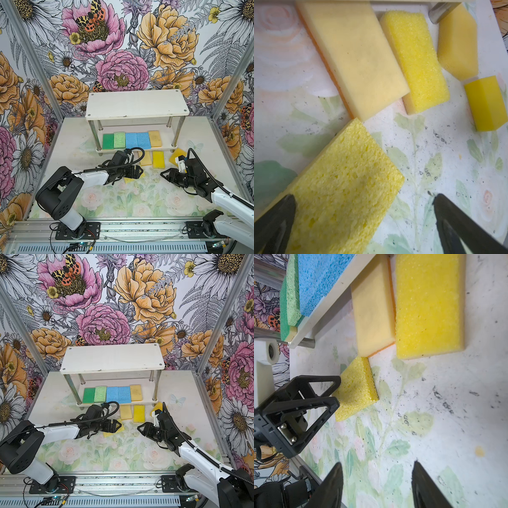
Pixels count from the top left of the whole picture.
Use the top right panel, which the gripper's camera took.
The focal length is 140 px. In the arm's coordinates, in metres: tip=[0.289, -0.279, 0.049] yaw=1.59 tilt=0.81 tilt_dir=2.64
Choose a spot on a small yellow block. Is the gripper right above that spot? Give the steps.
Small yellow block: pixel (486, 103)
Where the gripper would land: (351, 196)
Error right in the image ≈ 0.241 m
Error up in the image ≈ 0.108 m
Image right, in the arm's axes = (cos(yaw), sin(yaw)) = (cos(1.59), sin(1.59)) = (-0.019, 1.000)
Image up, in the arm's axes = (-sin(yaw), cos(yaw)) = (-1.000, -0.019)
Move = error right × image right + error up × image up = 0.241 × (-0.019, 1.000) + 0.108 × (-1.000, -0.019) = (-0.113, 0.239) m
Goal = tip + move = (0.289, -0.279) + (-0.113, 0.239) = (0.176, -0.040) m
Distance to move = √((-0.113)² + 0.239²) = 0.264 m
Lined up (within 0.02 m)? 0.264 ≥ 0.02, so no
